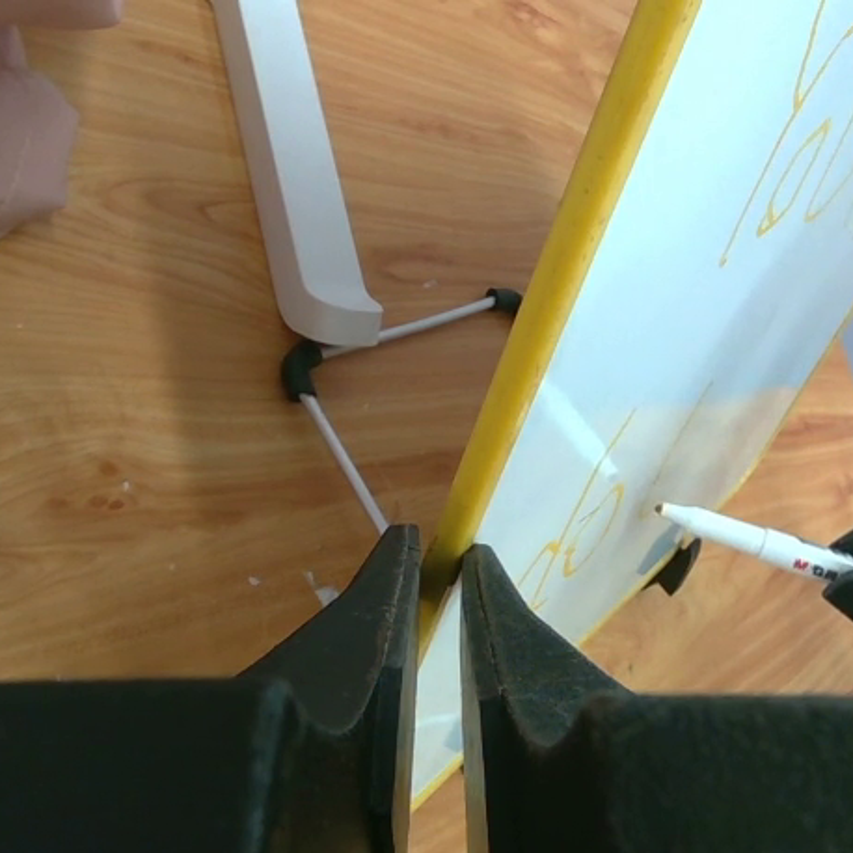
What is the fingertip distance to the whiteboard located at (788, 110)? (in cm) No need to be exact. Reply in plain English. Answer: It measures 10 cm.
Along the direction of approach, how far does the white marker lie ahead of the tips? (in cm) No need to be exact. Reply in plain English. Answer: Roughly 4 cm.
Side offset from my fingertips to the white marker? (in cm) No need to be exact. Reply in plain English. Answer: About 9 cm right, I think.
